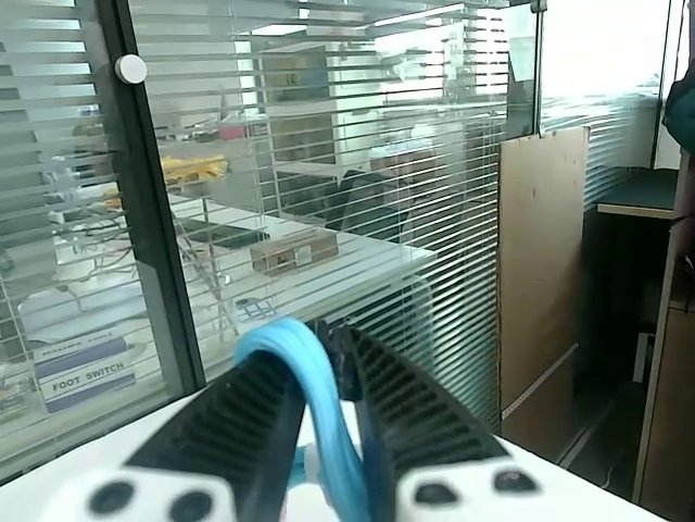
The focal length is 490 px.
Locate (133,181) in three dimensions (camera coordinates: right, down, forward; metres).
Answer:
(-0.244, -0.085, 0.573)

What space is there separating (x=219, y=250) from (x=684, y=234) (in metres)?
0.835

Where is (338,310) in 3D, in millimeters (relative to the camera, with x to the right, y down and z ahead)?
(-7, 96, 834)

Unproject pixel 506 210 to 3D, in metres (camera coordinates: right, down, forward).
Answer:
(0.342, -0.091, 1.026)

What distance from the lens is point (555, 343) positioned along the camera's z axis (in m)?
1.261

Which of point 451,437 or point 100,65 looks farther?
point 100,65

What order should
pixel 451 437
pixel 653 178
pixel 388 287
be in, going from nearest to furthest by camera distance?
pixel 451 437 < pixel 388 287 < pixel 653 178

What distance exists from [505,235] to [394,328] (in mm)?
323

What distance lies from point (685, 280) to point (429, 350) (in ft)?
1.612

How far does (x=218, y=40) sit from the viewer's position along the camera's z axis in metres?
0.603

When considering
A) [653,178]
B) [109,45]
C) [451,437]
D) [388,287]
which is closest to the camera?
[451,437]

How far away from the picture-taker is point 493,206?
1052 mm

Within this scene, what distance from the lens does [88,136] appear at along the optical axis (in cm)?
54.4

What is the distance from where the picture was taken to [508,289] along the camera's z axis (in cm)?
107.5

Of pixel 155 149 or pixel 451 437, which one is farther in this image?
pixel 155 149

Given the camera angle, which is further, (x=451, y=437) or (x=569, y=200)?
(x=569, y=200)

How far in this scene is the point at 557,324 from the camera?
49.26 inches

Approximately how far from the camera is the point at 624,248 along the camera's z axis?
1461 millimetres

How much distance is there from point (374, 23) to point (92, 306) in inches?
22.50

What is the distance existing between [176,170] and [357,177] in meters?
0.306

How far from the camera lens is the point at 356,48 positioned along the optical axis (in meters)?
0.751

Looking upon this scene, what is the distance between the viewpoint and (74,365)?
23.45 inches

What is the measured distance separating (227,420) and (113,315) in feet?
1.895
